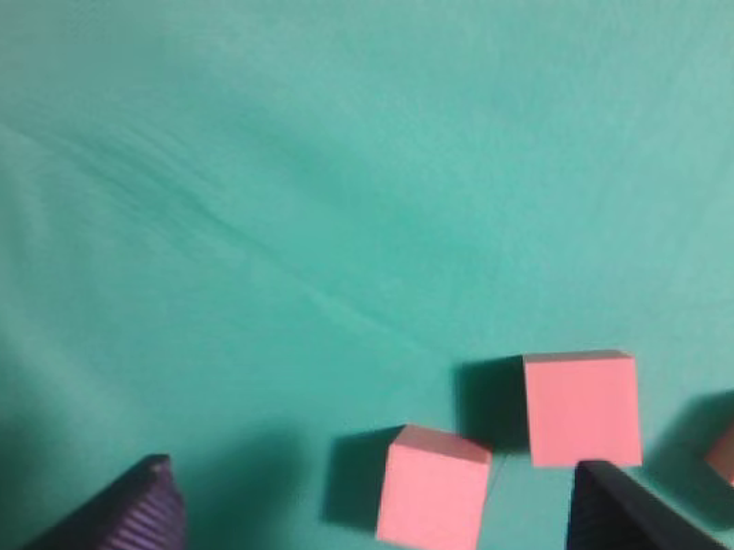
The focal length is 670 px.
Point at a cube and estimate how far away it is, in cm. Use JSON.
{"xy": [434, 494], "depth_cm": 19.7}
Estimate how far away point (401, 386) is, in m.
0.230
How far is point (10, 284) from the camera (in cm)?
26.8
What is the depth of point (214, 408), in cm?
24.7
